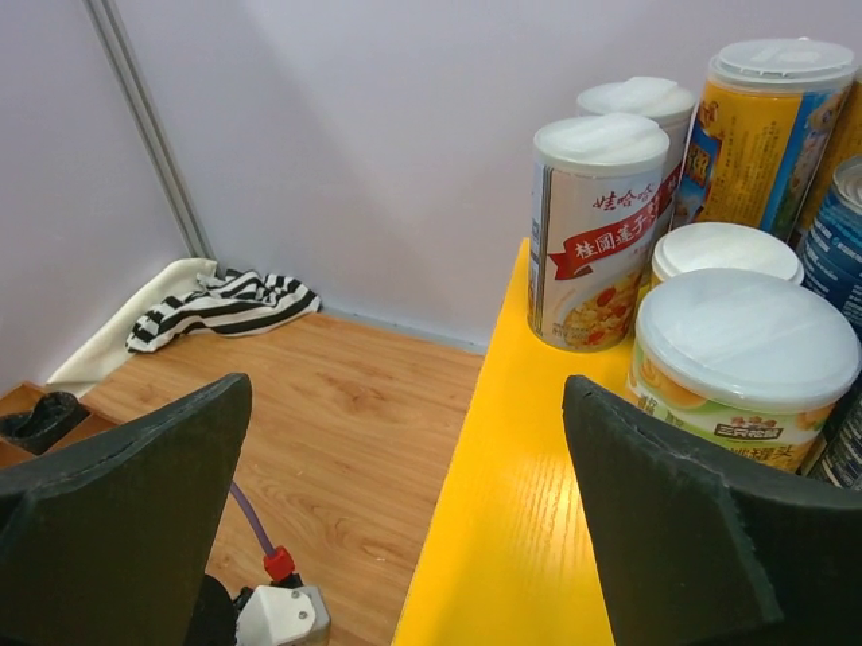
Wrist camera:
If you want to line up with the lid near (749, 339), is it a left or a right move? right
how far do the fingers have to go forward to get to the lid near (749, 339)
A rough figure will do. Roughly 3 centimetres.
